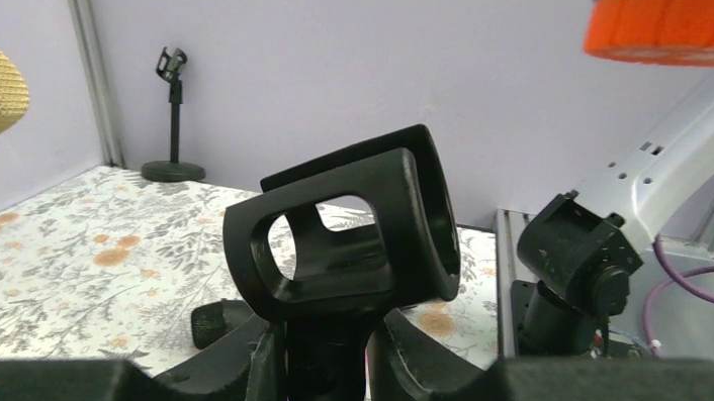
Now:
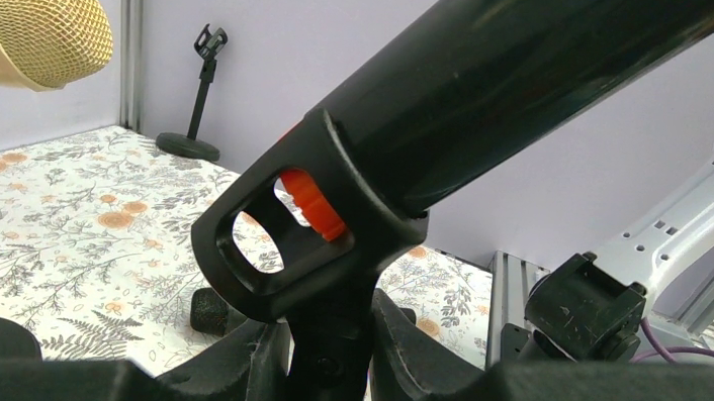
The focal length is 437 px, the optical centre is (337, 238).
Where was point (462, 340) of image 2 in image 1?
[471, 307]
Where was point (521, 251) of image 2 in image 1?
[522, 203]
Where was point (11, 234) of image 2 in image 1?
[13, 292]
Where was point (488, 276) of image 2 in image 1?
[491, 236]
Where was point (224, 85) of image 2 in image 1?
[194, 103]
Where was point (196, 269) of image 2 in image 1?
[195, 288]
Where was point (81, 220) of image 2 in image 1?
[78, 265]
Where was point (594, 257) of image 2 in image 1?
[575, 194]
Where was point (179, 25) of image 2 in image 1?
[138, 54]
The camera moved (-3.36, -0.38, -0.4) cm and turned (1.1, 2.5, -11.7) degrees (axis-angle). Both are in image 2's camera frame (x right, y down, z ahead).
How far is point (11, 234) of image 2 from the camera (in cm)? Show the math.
In image 1: (13, 292)
Lens distortion: small
Without the rotation = (13, 292) rotated by (-1.1, -2.5, 11.7) degrees = (-23, 231)
Parallax in x = -23 − 11 = -34 px
Pixels from centre = -23 − 337 = -360 px
Depth = (focal length × move right − pixels from centre × move ahead) ÷ parallax = (437 × (-3.36) − (-360) × (-0.4)) ÷ (-34) = (-1468.32 − 144) ÷ (-34) = -1612.32 ÷ (-34) = 47.4 cm
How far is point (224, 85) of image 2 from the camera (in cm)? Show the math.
In image 1: (194, 103)
Lens distortion: small
Without the rotation = (194, 103) rotated by (-1.1, -2.5, 11.7) degrees = (204, 82)
Parallax in x = 204 − 224 = -20 px
Pixels from centre = 204 − 337 = -133 px
Depth = (focal length × move right − pixels from centre × move ahead) ÷ parallax = (437 × (-3.36) − (-133) × (-0.4)) ÷ (-20) = (-1468.32 − 53.2) ÷ (-20) = -1521.52 ÷ (-20) = 76.1 cm
